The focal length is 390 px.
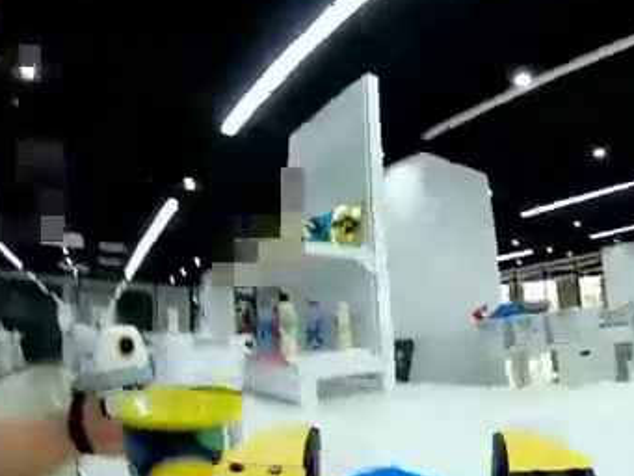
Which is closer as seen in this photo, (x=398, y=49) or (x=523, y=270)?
(x=398, y=49)

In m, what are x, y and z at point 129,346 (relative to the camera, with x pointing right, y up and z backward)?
(-0.217, -0.117, -0.393)

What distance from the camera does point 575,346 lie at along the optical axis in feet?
6.580

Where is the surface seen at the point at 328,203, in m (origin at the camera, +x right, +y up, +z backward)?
(0.048, 0.152, -1.732)

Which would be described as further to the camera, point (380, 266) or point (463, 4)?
point (463, 4)

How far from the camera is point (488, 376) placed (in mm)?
2578

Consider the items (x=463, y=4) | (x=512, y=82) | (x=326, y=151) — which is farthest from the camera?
(x=512, y=82)

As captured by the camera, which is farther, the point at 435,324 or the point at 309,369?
the point at 435,324

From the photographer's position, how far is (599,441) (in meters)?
0.449

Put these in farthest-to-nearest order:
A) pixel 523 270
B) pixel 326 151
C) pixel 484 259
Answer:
pixel 523 270 > pixel 484 259 > pixel 326 151

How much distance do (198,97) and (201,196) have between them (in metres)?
1.889

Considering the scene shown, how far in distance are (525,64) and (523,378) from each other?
7.849 feet

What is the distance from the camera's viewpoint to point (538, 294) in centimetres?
520.7

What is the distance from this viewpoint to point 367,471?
1.238 feet

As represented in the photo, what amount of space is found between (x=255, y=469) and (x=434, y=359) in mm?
2636

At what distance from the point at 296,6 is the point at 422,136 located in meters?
1.814

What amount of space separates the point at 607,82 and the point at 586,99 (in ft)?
0.957

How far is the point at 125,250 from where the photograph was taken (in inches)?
241.01

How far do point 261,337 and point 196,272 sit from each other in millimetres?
4862

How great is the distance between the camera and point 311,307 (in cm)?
161.8

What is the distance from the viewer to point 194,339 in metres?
1.153

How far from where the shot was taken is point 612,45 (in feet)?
6.164

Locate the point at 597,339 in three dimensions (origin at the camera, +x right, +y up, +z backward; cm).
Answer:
(175.5, -66.6, -196.6)
